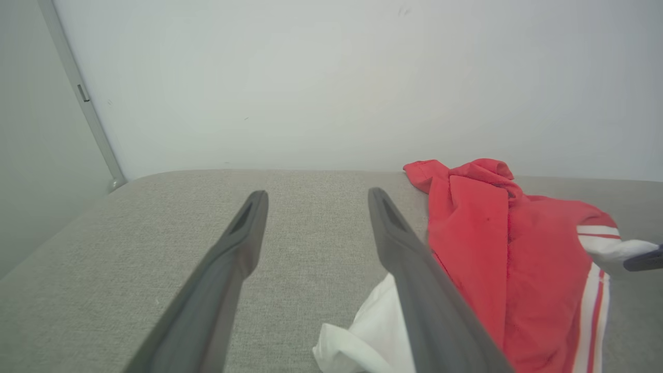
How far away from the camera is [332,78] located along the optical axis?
519 millimetres

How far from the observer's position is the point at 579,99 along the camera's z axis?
52.7 centimetres

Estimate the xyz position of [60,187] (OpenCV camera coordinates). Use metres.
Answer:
(-0.542, 0.016, 0.487)

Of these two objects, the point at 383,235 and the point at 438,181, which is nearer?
the point at 383,235

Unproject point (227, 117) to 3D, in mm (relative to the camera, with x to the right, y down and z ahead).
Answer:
(-228, -140, 566)

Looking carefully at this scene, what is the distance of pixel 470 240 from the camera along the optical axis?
0.764 ft

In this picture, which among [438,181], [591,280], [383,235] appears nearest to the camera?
[383,235]

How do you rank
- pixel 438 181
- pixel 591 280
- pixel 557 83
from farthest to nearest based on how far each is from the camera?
pixel 557 83
pixel 438 181
pixel 591 280

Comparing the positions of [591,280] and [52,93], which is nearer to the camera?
[591,280]

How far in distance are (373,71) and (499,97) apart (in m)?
0.28

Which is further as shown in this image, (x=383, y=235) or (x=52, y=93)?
(x=52, y=93)

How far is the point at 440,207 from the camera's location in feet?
1.01

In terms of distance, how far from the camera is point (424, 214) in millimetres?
323

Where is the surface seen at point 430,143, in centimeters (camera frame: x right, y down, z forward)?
(23.1, -8.3, 58.3)

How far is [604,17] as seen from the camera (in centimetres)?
44.7

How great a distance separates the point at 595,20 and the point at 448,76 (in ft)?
0.97

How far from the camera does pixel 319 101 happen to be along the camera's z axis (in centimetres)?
54.2

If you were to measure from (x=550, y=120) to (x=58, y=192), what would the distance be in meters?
1.05

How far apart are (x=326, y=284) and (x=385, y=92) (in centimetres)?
42.5

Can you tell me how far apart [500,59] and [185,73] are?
640 mm

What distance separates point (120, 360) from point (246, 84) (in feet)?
1.59

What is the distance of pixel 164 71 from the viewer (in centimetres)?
51.7

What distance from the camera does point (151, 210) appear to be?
335mm
